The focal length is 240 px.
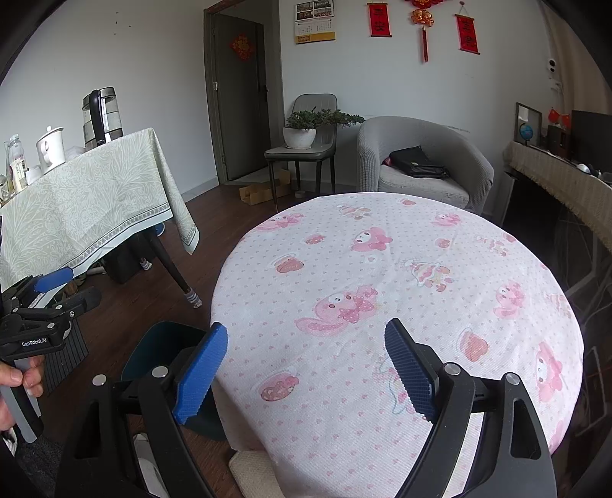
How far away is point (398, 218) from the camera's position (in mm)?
360

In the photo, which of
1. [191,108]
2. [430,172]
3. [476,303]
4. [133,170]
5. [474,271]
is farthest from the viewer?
[191,108]

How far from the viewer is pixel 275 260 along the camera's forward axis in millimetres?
281

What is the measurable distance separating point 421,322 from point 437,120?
1.623m

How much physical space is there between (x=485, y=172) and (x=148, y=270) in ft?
6.069

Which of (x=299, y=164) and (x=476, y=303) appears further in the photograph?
(x=299, y=164)

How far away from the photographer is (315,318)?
20.5 cm

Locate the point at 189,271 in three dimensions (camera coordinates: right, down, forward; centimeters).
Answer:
(-60.5, 6.8, 112.8)

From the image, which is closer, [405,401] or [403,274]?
[405,401]

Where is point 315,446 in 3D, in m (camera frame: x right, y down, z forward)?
(0.007, 0.119, 0.114)

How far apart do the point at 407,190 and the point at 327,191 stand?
3.080 ft

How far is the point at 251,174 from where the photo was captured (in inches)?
101.46

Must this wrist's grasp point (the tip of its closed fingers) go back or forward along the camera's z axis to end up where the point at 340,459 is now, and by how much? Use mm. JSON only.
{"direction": "back", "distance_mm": 24}

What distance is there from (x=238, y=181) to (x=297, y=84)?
1.237 meters

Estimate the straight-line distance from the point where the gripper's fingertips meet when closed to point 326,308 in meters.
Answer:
0.088

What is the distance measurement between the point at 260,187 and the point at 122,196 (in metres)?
1.450

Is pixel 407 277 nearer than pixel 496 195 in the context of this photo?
Yes

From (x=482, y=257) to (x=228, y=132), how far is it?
8.481ft

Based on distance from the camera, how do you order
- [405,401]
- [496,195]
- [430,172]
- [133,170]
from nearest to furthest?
[405,401] < [133,170] < [430,172] < [496,195]

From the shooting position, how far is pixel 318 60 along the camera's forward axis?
1.283 metres

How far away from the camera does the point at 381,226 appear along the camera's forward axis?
0.340m

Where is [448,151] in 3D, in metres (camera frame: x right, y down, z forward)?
(0.853, -0.638, 1.110)

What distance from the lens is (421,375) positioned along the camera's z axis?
0.070 meters

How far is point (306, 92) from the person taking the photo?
1.474 meters

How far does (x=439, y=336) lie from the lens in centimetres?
17.6

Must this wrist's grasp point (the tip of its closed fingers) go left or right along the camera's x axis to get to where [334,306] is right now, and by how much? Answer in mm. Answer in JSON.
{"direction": "right", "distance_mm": 26}

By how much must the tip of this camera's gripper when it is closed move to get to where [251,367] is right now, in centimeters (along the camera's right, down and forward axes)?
(-4.3, 4.8, 3.6)
